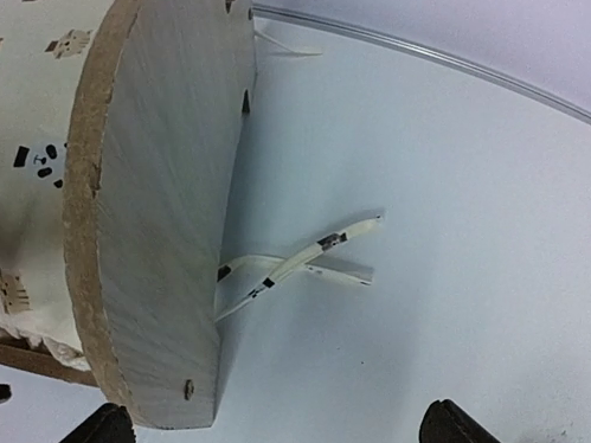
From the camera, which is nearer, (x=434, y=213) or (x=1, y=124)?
(x=1, y=124)

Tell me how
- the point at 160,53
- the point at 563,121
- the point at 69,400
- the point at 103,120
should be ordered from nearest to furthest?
the point at 103,120, the point at 160,53, the point at 69,400, the point at 563,121

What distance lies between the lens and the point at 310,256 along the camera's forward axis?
357 millimetres

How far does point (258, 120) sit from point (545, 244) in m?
0.336

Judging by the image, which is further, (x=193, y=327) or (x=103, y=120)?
(x=193, y=327)

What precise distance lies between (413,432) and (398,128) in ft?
1.019

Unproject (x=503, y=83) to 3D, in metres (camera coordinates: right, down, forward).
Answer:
(0.290, -0.190, 0.494)

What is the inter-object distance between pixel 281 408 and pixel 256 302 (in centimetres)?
9.1

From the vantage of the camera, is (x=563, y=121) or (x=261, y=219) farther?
(x=563, y=121)

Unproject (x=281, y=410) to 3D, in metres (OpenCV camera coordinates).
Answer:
(-0.010, 0.148, 0.296)

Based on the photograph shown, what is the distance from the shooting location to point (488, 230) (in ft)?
1.242

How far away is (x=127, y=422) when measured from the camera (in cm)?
9.2

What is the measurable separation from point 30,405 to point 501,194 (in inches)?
19.97

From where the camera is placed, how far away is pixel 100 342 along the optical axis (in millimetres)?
114

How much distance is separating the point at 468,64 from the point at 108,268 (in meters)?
0.550

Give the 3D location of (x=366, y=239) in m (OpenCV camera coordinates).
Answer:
(0.065, 0.017, 0.370)

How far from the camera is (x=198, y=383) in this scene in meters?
0.237

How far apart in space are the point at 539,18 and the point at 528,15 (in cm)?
1.5

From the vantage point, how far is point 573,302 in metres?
0.343

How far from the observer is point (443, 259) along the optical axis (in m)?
0.362

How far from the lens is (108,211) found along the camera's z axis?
0.112 m

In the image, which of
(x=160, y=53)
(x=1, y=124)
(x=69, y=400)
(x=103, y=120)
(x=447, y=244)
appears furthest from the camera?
(x=447, y=244)

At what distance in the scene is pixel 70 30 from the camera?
8.75 inches
